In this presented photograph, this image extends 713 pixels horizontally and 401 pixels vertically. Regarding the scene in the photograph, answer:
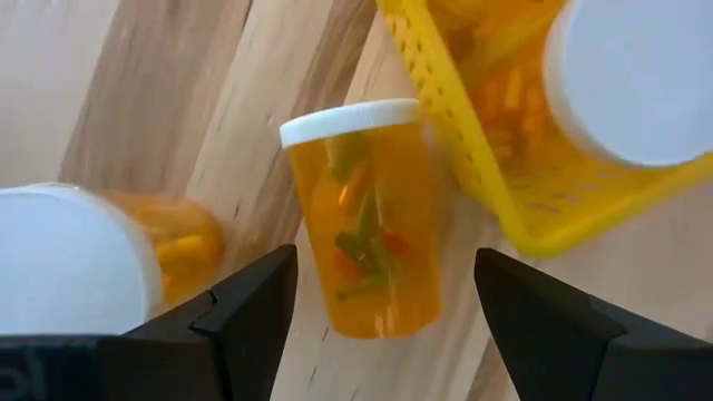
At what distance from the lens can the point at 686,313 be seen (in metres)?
0.156

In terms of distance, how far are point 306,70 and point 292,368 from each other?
0.114 m

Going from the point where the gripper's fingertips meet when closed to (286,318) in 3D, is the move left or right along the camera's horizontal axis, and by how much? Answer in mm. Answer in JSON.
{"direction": "left", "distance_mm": 29}

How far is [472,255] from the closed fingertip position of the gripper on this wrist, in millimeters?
50

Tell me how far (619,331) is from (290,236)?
0.343 feet

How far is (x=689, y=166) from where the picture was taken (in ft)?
0.295

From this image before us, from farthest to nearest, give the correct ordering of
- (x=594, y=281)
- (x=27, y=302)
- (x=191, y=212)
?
1. (x=594, y=281)
2. (x=191, y=212)
3. (x=27, y=302)

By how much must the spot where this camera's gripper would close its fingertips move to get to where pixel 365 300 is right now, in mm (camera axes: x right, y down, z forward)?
(-8, 9, -3)

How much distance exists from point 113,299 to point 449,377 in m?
0.126

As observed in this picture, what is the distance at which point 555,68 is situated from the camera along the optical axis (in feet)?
0.251

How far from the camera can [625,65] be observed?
0.077 metres

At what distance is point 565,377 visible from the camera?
0.068m

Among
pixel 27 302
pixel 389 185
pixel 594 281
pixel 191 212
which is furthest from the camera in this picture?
pixel 594 281

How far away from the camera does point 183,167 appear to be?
13.2 centimetres

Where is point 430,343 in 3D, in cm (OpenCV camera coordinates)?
(2.9, 5.6, 14.5)

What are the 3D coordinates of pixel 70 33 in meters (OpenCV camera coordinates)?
(-0.102, -0.060, 0.127)

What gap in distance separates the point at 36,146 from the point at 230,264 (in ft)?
0.261

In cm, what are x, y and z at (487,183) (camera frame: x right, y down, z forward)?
(3.1, -0.5, 8.8)

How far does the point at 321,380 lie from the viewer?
14.1cm

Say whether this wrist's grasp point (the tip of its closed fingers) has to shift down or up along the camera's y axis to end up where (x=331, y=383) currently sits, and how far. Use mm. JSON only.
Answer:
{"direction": "down", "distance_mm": 52}

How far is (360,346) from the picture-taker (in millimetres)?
142

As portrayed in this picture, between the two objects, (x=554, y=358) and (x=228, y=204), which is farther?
(x=228, y=204)

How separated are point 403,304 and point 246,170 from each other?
7.5cm

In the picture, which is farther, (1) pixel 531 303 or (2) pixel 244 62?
(2) pixel 244 62

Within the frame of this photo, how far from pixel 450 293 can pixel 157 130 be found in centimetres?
12.8

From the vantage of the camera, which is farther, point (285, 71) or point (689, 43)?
point (285, 71)

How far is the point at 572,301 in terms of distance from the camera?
7.1 cm
